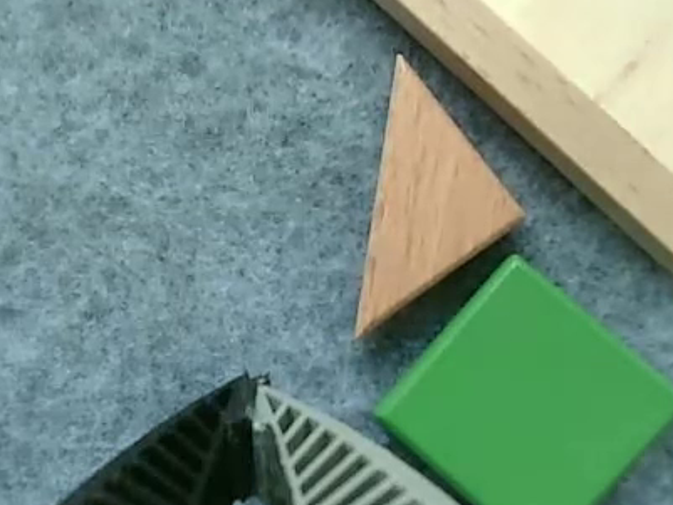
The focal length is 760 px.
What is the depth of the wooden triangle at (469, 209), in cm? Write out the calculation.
Physical size ≈ 2.4 cm
Opposite edges: (374, 195), (523, 218)
Size in the image = √((523 - 374)² + (218 - 195)²) = 151 px
Distance from the camera = focal length × physical size / size in the image = 760 × 2.4 / 151 = 12.1 cm
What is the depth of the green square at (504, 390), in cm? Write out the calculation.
Physical size ≈ 3.4 cm
Opposite edges: (439, 334), (615, 485)
Size in the image = √((615 - 439)² + (485 - 334)²) = 232 px
Distance from the camera = focal length × physical size / size in the image = 760 × 3.4 / 232 = 11.1 cm
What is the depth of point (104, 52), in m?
0.139
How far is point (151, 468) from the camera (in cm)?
10.4
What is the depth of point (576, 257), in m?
0.126
